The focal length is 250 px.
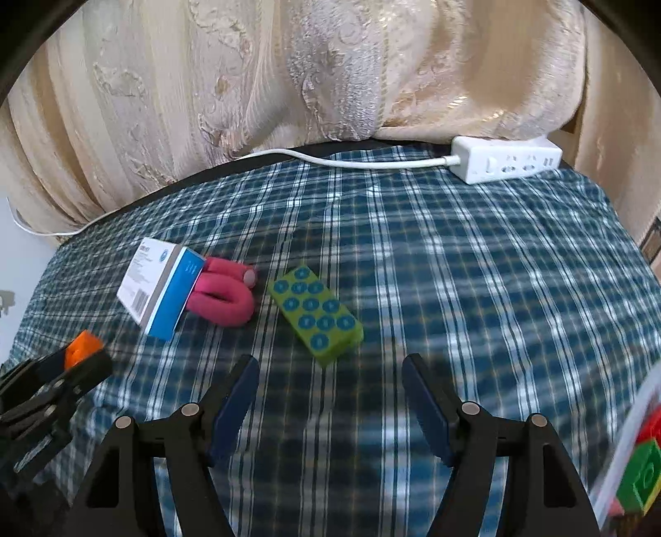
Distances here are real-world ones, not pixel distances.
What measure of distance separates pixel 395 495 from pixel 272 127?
1.246ft

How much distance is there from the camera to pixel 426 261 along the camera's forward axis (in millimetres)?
166

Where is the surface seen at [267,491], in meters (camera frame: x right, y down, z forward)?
(-0.033, 0.101, 0.095)

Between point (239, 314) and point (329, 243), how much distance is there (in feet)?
0.281

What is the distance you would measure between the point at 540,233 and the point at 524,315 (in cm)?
10.0

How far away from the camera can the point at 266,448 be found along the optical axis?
110 mm

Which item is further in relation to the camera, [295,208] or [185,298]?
[295,208]

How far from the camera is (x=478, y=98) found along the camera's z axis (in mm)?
187

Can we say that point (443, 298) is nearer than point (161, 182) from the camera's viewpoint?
Yes

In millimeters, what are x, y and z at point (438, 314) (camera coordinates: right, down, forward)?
(63, 14, 141)

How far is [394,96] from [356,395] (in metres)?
0.288

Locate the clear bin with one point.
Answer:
(628,467)

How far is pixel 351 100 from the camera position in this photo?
0.211 meters

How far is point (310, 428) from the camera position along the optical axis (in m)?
0.114

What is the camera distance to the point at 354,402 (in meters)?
0.120

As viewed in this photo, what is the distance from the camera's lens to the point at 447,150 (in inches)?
9.97

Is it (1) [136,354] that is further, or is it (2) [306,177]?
(2) [306,177]

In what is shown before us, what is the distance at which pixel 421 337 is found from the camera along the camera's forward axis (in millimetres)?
135
